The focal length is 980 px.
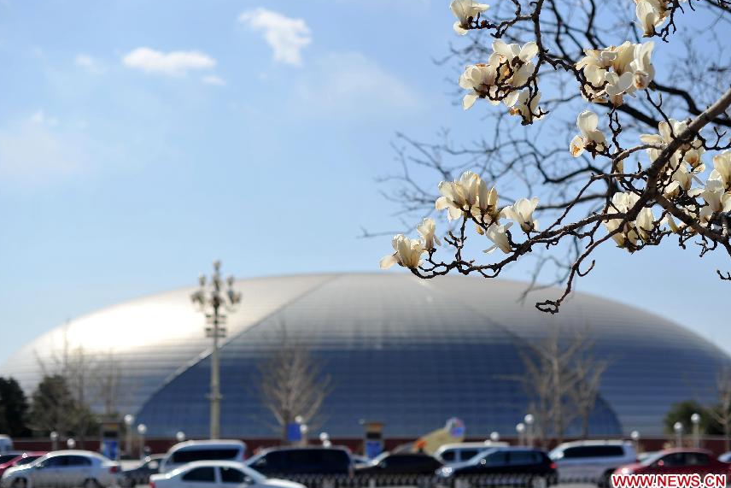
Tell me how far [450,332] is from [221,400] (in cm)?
1771

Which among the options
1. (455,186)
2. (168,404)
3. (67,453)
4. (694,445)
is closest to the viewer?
(455,186)

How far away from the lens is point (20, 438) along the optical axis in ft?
225

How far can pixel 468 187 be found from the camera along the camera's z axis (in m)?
5.00

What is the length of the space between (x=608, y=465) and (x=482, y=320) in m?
39.7

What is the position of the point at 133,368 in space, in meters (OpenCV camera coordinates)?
(-17.67, 9.50, 74.71)

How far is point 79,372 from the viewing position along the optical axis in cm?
7546

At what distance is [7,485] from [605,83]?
25.3 meters

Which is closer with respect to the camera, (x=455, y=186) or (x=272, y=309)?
(x=455, y=186)

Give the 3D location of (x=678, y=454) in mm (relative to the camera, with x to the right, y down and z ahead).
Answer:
(10239, 6873, 32088)

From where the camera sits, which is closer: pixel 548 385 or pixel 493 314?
pixel 548 385

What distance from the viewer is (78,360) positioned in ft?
254

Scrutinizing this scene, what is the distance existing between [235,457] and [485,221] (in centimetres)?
3309

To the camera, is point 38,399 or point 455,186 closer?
point 455,186

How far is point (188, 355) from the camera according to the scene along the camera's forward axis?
73720mm

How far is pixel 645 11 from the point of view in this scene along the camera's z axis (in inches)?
198

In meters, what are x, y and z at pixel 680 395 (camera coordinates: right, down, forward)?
(24.32, 11.68, 75.81)

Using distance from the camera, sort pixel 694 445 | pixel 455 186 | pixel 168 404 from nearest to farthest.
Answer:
1. pixel 455 186
2. pixel 694 445
3. pixel 168 404

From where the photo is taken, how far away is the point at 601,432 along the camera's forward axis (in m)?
69.9

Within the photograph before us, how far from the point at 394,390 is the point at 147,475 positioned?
3194 centimetres

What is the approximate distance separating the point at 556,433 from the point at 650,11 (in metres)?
64.3

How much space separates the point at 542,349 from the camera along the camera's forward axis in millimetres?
67870

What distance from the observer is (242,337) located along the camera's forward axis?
73.9m
